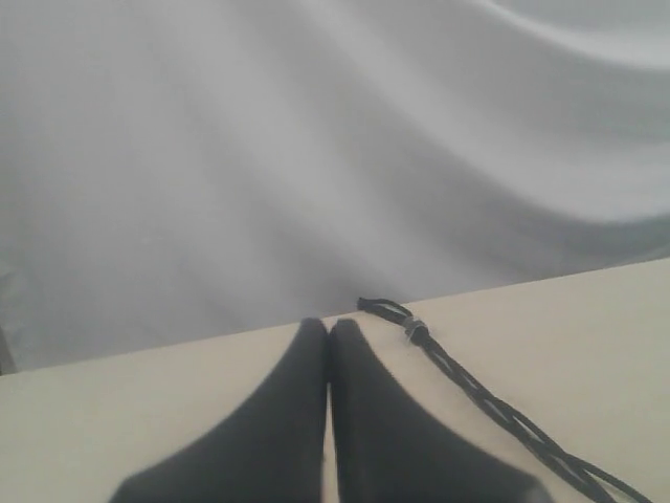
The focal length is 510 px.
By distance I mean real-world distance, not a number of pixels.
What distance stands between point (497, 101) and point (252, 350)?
29.26 inches

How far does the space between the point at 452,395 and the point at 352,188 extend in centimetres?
57.4

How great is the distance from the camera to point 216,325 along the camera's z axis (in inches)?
39.32

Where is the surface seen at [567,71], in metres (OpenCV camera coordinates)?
(0.493, -0.330, 1.094)

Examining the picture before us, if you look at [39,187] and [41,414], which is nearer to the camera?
[41,414]

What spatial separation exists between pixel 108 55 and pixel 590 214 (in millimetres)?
1055

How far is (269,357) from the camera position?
66.8cm

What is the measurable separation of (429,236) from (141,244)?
1.969 feet

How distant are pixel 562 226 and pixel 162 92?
2.977ft

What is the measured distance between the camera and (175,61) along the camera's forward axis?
0.911 meters

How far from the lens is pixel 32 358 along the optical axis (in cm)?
92.1

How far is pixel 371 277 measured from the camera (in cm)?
111.6

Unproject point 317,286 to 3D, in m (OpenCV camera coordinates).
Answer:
(-0.033, 0.120, 1.070)

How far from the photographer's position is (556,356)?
0.629 meters

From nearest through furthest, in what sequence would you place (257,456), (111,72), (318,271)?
(257,456)
(111,72)
(318,271)

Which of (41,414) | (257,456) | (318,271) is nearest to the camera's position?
(257,456)

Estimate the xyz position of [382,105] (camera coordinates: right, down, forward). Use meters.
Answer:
(0.099, -0.248, 1.037)

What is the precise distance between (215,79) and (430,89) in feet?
1.415

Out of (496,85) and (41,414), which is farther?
(496,85)

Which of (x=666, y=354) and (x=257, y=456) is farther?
(x=666, y=354)

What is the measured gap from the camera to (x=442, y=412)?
534mm

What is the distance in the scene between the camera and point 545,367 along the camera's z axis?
605 millimetres

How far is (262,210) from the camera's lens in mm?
1001
